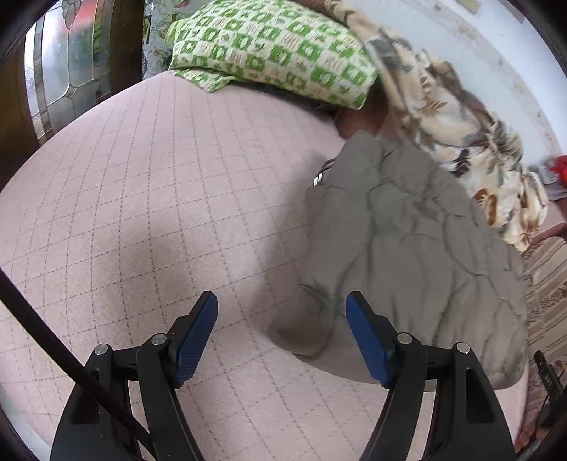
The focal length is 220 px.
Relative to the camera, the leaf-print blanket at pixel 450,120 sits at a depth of 14.7 in.
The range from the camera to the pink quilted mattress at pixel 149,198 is 8.5 in.
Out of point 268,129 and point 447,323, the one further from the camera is point 268,129.
